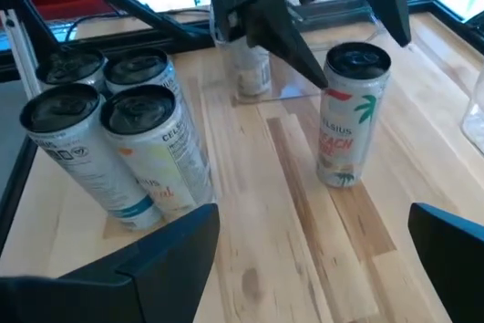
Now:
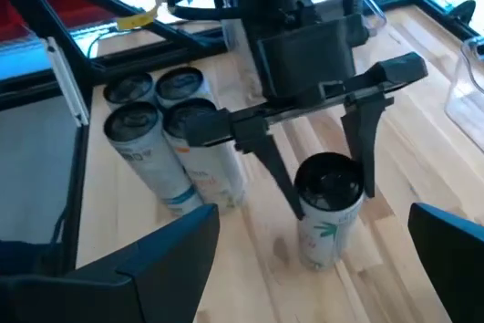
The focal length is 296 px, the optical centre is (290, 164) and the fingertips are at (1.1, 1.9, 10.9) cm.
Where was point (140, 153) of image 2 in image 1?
[69, 151]
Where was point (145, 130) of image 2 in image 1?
[76, 120]
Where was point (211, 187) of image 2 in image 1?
[167, 200]
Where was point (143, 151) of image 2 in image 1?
[72, 149]
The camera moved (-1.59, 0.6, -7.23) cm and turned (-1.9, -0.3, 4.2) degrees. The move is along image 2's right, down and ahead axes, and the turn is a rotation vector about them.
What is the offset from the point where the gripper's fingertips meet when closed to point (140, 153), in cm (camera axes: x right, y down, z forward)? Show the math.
In image 1: (69, 151)
Lens distortion: small
With the camera's turn undone = (69, 151) rotated by (1.9, 0.3, -4.2) degrees = (70, 157)
Parallax in x = 70 - 140 = -70 px
Pixels from centre = 70 - 290 = -220 px
Depth = (focal length * move right - pixels from centre * move ahead) / parallax = (296 * (-1.59) - (-220) * (-7.23)) / (-70) = (-470.64 - 1590.6) / (-70) = -2061.24 / (-70) = 29.4 cm
Right of the camera = (x - centre x) * depth / focal length = (140 - 290) * 29.4 / 296 = -14.9 cm
Down from the camera = (y - centre y) * depth / focal length = (153 - 164) * 29.4 / 296 = -1.1 cm
Offset = (right, down, depth) - fingertips = (-14.9, -1.1, 29.4) - (1.1, 1.9, 10.9) = (-16.0, -3.0, 18.5) cm
Would closing now pinch that exact spot? no
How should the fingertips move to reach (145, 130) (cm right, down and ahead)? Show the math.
In image 1: (76, 120)
Lens distortion: small
With the camera's turn undone = (76, 120) rotated by (1.9, 0.3, -4.2) degrees = (74, 126)
Parallax in x = 74 - 145 = -71 px
Pixels from centre = 74 - 290 = -216 px
Depth = (focal length * move right - pixels from centre * move ahead) / parallax = (296 * (-1.59) - (-216) * (-7.23)) / (-71) = (-470.64 - 1561.68) / (-71) = -2032.32 / (-71) = 28.6 cm
Right of the camera = (x - centre x) * depth / focal length = (145 - 290) * 28.6 / 296 = -14.0 cm
Down from the camera = (y - centre y) * depth / focal length = (130 - 164) * 28.6 / 296 = -3.3 cm
Offset = (right, down, depth) - fingertips = (-14.0, -3.3, 28.6) - (1.1, 1.9, 10.9) = (-15.1, -5.2, 17.7) cm
Would closing now pinch that exact spot? no
